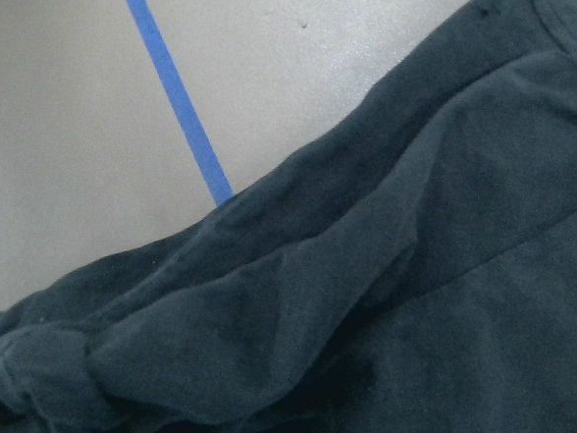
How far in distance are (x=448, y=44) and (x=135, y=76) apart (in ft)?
0.511

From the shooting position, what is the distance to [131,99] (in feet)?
0.776

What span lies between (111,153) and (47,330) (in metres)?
0.110

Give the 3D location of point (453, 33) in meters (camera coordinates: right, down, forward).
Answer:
(0.073, -0.081, 0.202)

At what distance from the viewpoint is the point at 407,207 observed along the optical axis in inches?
6.82

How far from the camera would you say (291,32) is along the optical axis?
23.2 centimetres

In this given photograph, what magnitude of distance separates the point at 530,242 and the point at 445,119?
5.9 cm

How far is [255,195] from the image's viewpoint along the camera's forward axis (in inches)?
7.45

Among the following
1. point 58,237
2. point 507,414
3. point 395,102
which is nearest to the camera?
point 507,414

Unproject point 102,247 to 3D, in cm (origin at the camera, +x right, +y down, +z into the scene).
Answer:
(-8.9, 1.5, 21.8)

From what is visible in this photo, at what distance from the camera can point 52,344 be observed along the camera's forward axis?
0.460 feet

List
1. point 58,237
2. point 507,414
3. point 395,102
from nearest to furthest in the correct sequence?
point 507,414, point 395,102, point 58,237

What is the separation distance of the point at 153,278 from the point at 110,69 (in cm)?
12.8

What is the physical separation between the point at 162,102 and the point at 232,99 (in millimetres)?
37

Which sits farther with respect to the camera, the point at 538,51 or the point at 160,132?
the point at 160,132

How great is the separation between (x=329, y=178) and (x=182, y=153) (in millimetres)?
79

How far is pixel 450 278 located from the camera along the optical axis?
0.176m

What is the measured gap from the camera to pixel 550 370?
16.7 centimetres

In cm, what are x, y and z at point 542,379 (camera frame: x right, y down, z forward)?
(9.4, 6.0, 16.7)

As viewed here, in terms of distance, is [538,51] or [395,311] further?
[538,51]

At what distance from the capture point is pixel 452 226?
180 mm

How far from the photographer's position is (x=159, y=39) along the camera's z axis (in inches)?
9.56

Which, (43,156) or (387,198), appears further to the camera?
(43,156)
